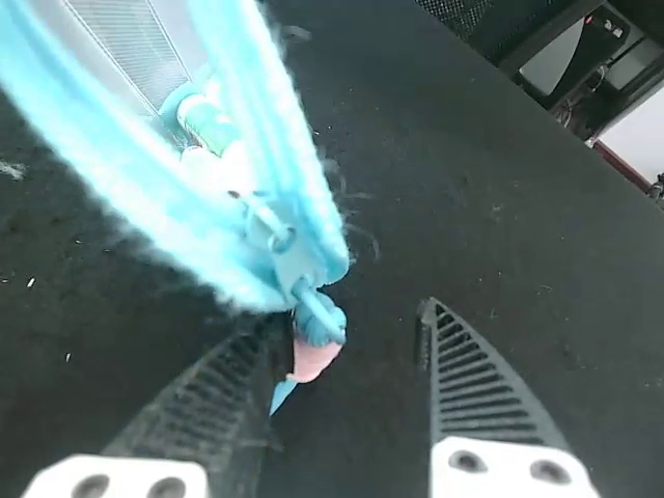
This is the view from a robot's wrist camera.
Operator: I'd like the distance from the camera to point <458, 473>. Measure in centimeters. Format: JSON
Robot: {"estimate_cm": 7.5}
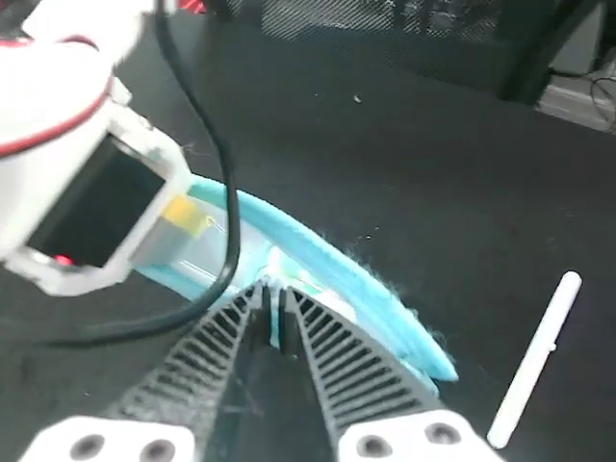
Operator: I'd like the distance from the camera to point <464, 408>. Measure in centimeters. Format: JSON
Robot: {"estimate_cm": 28.2}
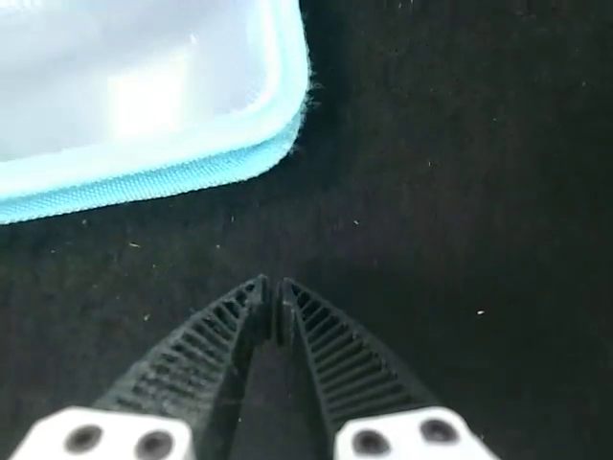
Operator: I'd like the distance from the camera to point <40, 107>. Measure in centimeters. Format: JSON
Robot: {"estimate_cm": 15.5}
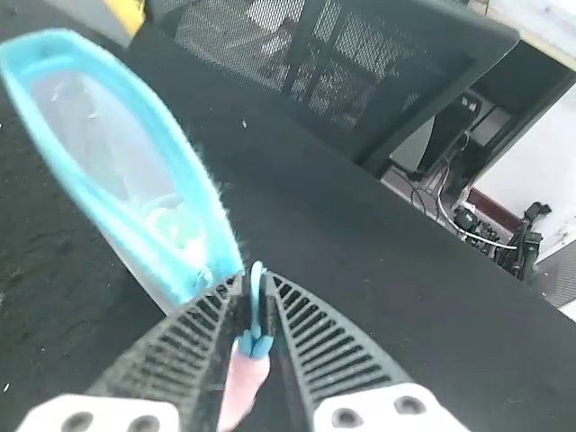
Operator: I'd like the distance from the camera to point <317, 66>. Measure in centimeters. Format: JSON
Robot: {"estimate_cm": 51.0}
